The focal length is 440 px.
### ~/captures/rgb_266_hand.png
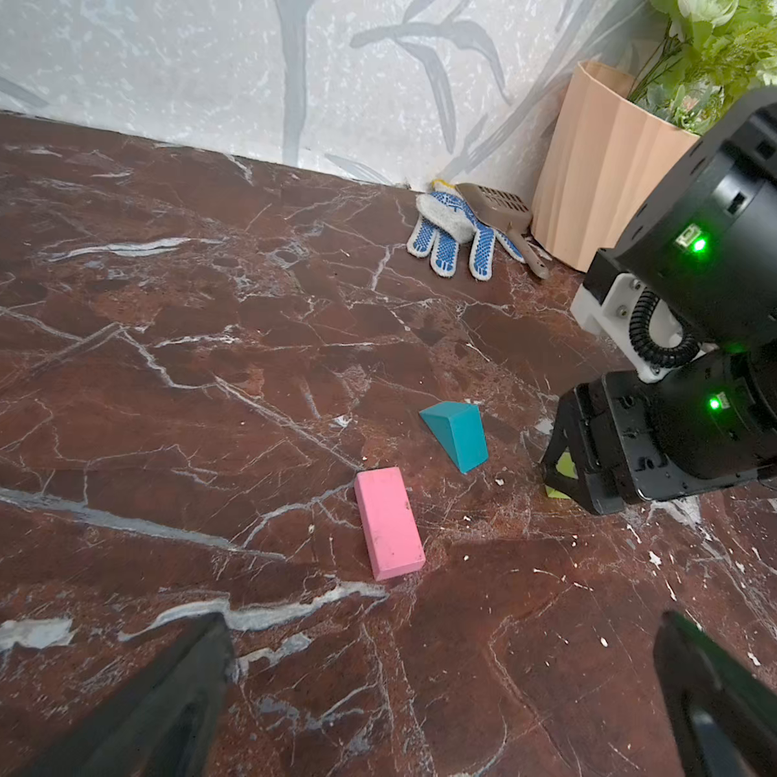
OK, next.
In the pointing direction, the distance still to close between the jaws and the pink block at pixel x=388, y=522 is 14 centimeters.
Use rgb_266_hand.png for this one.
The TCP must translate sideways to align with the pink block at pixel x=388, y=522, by 3 centimeters to the left.
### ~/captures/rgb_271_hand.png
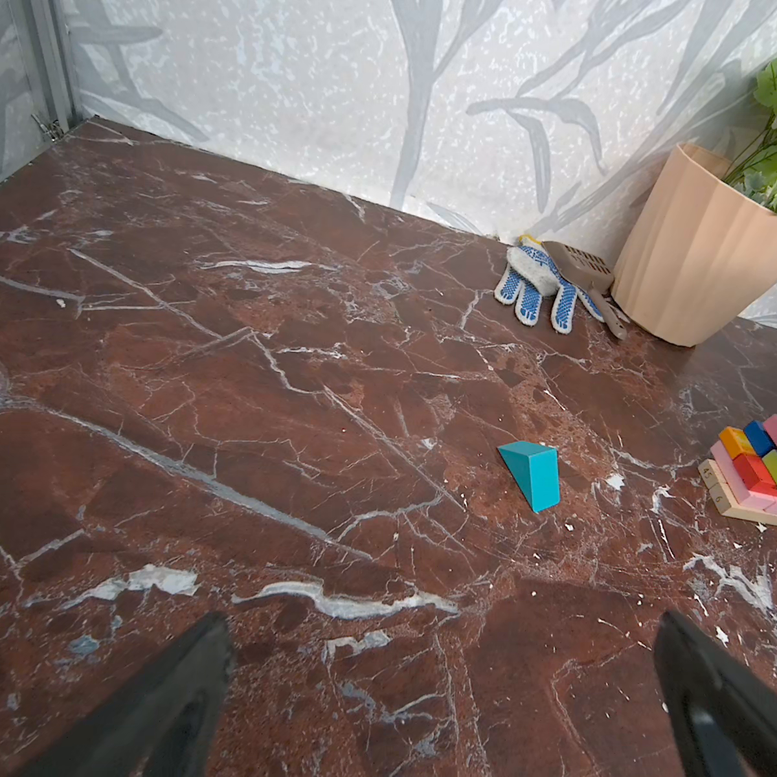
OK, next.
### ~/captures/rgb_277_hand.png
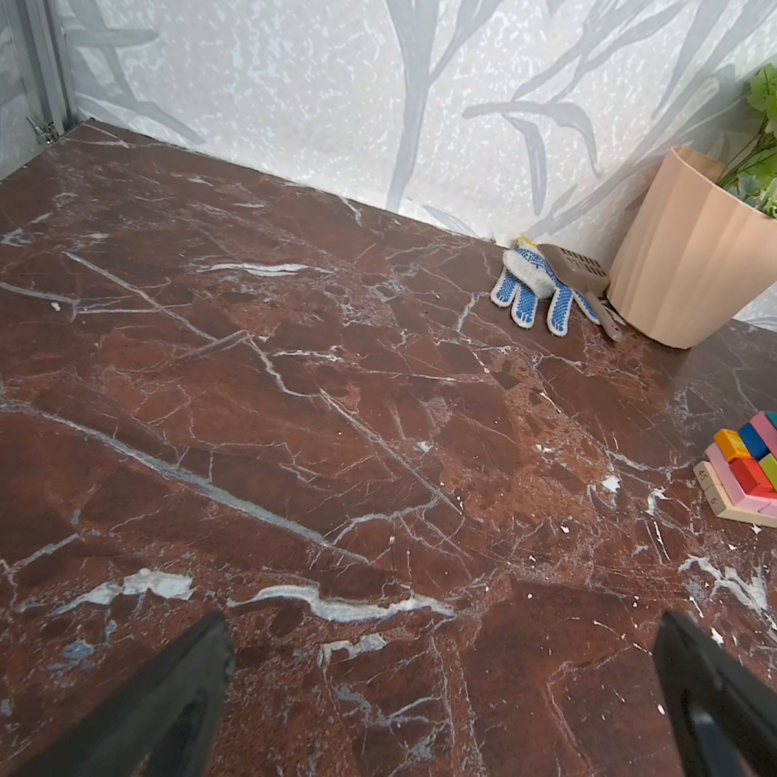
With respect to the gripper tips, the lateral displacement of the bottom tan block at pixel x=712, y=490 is 26 centimeters to the right.
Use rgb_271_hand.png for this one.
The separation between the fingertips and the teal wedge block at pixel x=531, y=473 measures 25 centimeters.
